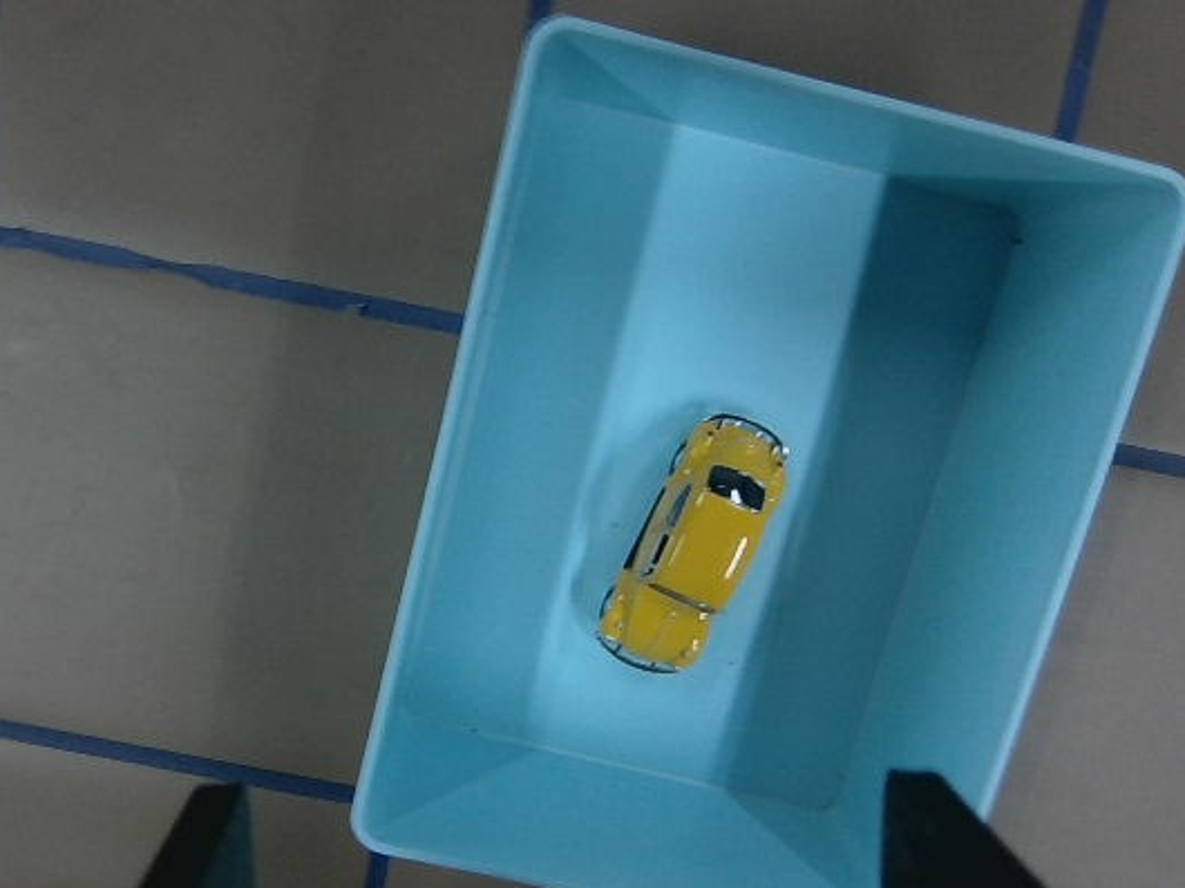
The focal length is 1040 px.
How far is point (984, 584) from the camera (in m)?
0.427
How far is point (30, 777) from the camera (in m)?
0.521
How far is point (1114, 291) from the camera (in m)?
0.385
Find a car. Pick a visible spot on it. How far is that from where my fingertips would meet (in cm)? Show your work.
Where the fingertips would meet: pixel (559, 804), depth ≈ 16.0 cm
Car: pixel (689, 558), depth ≈ 44.8 cm
Forward = object depth − fingertip depth = 44.8 − 16.0 = 28.8 cm
Right of the fingertips ≈ 7.7 cm
Down from the fingertips ≈ -0.2 cm
Total distance = √(forward² + right² + down²) = √(28.8² + 7.7² + (-0.2)²) = 29.8 cm
